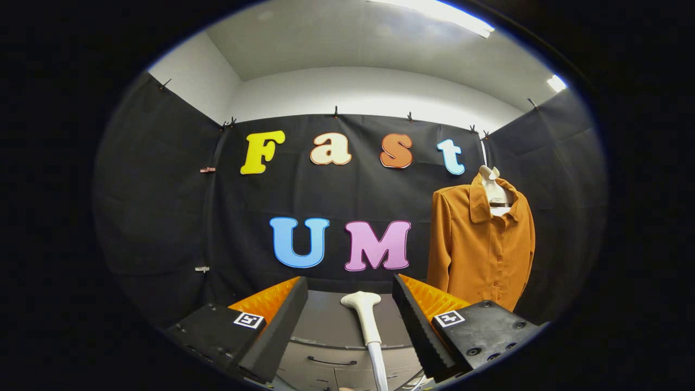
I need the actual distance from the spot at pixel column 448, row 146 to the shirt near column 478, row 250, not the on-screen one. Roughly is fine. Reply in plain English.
The distance of the spot at pixel column 448, row 146 from the shirt near column 478, row 250 is about 39 inches.

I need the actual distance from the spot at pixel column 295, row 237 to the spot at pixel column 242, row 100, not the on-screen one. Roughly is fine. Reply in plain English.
The distance of the spot at pixel column 295, row 237 from the spot at pixel column 242, row 100 is about 57 inches.

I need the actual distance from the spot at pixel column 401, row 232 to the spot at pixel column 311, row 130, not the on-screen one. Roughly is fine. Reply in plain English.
The distance of the spot at pixel column 401, row 232 from the spot at pixel column 311, row 130 is about 35 inches.

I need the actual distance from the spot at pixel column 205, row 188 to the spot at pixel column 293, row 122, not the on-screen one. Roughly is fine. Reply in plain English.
The distance of the spot at pixel column 205, row 188 from the spot at pixel column 293, row 122 is about 30 inches.

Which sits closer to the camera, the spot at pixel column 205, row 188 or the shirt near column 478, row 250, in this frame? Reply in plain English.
Depth-wise, of the spot at pixel column 205, row 188 and the shirt near column 478, row 250, the nearer is the shirt near column 478, row 250.

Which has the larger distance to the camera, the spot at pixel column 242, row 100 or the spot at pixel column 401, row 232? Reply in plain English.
In terms of distance to the camera, between the spot at pixel column 242, row 100 and the spot at pixel column 401, row 232 the larger belongs to the spot at pixel column 242, row 100.

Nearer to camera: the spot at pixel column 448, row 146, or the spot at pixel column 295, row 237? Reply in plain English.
Between the spot at pixel column 448, row 146 and the spot at pixel column 295, row 237, the one closer to the camera is the spot at pixel column 295, row 237.

